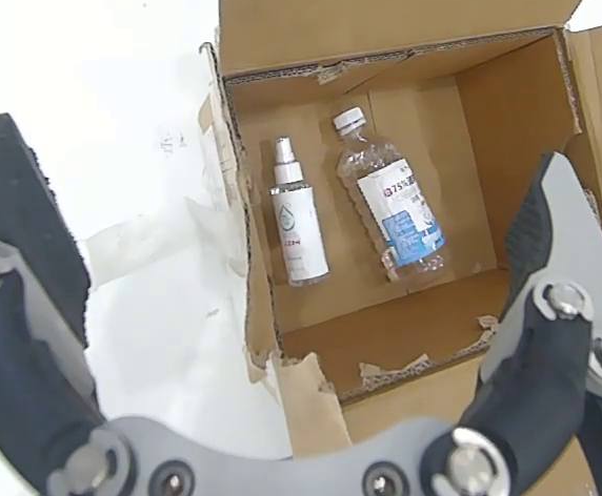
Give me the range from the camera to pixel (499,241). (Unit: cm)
56.9 cm
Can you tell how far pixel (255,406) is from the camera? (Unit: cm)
52.6 cm
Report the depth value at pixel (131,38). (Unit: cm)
45.3 cm
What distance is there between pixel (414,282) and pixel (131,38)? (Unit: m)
0.383 m
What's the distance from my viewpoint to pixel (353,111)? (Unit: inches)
19.1 in
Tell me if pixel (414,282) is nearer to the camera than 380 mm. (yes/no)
no
